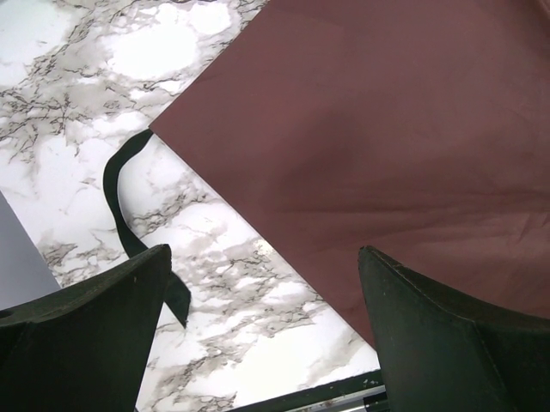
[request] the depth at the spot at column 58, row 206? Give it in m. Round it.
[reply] 0.31
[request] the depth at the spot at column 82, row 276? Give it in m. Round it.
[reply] 0.33
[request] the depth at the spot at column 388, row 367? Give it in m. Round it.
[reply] 0.11
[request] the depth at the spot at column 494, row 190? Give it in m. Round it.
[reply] 0.27
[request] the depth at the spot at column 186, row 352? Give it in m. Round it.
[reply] 0.34
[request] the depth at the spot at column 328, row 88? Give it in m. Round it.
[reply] 0.26
